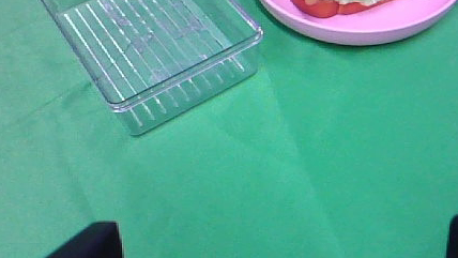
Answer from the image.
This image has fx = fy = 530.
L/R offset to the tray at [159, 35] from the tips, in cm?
My estimate is 10.8 cm to the left.
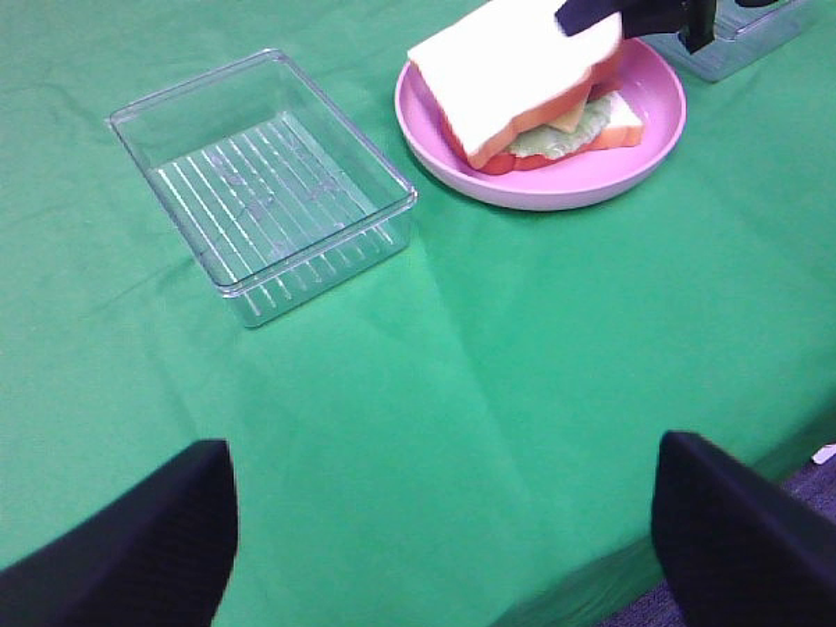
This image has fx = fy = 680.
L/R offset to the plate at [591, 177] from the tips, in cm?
My estimate is 11.2 cm to the right.
